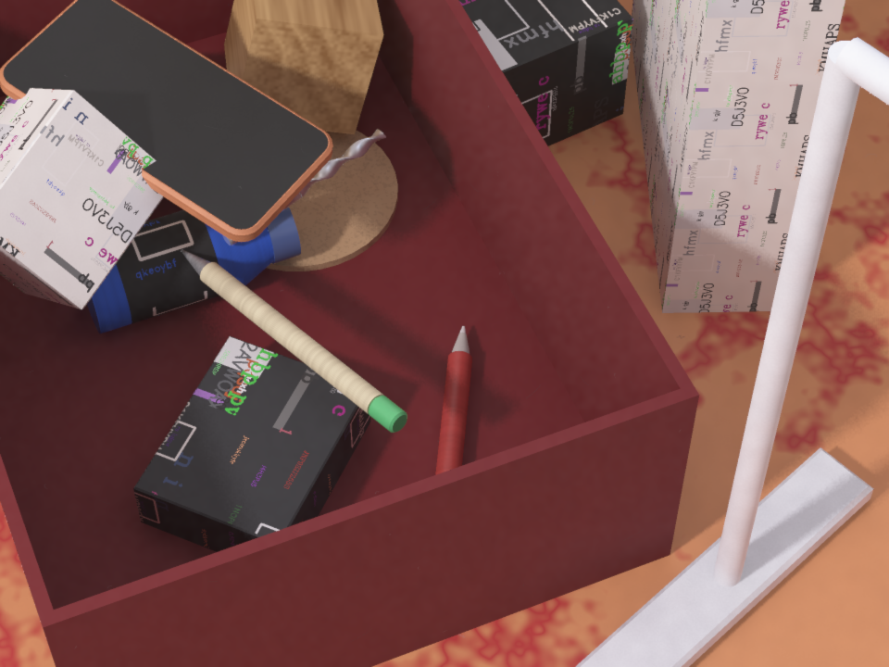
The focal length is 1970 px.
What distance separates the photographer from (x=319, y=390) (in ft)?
2.834

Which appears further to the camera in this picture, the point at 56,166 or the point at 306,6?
the point at 306,6

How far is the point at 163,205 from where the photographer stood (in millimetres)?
966

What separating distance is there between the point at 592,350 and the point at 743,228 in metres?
0.096

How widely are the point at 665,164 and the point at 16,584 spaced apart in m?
0.347

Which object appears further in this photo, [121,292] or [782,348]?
[121,292]

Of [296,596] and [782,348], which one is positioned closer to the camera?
[782,348]

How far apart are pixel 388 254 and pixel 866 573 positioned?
0.892 feet

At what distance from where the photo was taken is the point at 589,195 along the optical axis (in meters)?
0.975

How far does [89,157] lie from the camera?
84.0 centimetres

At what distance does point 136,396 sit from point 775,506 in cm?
29.1

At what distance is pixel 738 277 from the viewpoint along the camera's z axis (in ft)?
2.982

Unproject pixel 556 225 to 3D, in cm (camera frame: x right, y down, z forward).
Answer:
(4.8, -4.6, 83.8)

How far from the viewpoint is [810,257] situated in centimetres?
65.3

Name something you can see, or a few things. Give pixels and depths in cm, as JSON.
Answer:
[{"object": "box", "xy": [67, 195], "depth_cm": 83.6}, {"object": "bottle", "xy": [169, 274], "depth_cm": 89.5}]

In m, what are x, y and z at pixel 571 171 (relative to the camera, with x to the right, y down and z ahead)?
(0.064, -0.081, 0.984)

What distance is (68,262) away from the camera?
840 mm

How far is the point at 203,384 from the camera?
2.840ft
